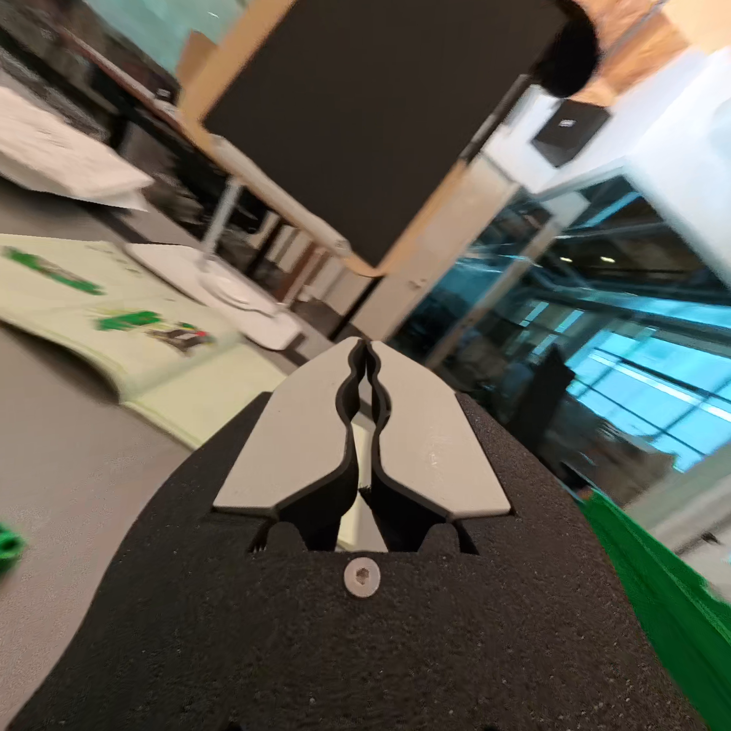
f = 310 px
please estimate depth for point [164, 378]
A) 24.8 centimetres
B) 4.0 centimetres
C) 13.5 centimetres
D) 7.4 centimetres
A
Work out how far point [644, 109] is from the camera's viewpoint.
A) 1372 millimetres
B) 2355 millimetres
B
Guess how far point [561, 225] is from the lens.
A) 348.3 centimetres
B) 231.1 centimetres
A
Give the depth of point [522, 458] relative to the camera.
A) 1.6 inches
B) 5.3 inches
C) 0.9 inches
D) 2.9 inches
D
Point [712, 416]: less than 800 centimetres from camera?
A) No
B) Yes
B
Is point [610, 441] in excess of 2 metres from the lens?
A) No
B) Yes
B
